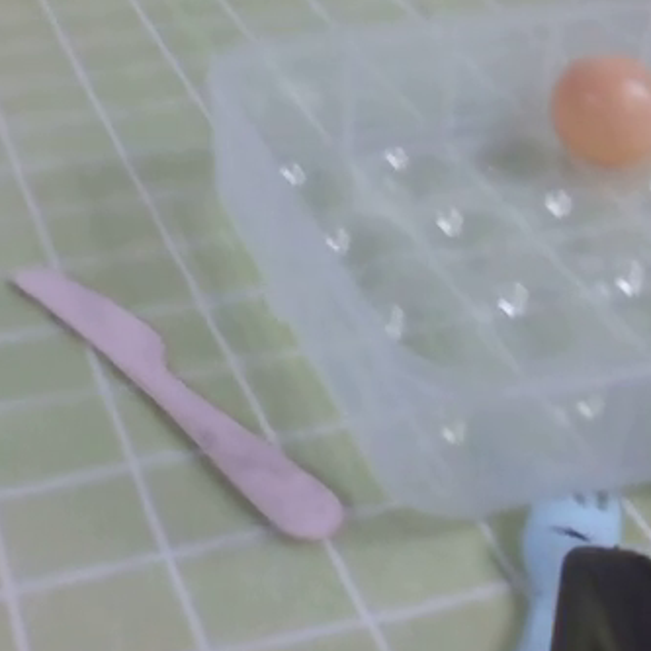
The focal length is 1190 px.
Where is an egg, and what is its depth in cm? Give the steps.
Location: (608, 102)
Edges: (610, 55), (610, 167)
Apparent span = 167 - 55 = 112 px
Actual span: about 4.7 cm
Distance = focal length * actual span / apparent span = 1190 * 4.7 / 112 = 49.9 cm
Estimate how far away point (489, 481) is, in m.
0.350
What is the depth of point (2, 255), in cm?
48.3
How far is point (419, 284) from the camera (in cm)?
46.1
